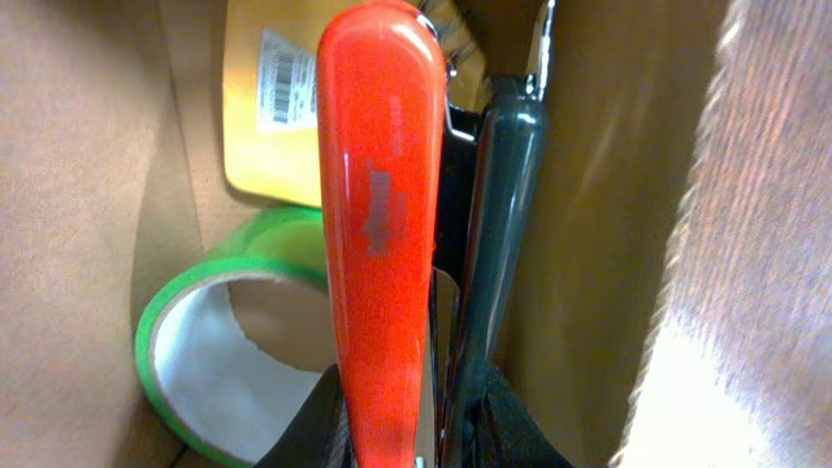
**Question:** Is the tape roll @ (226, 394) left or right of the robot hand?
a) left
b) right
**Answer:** a)

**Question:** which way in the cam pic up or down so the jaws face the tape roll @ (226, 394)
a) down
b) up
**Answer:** a)

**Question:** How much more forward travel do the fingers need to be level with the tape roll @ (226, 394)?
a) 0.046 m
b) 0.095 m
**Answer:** a)

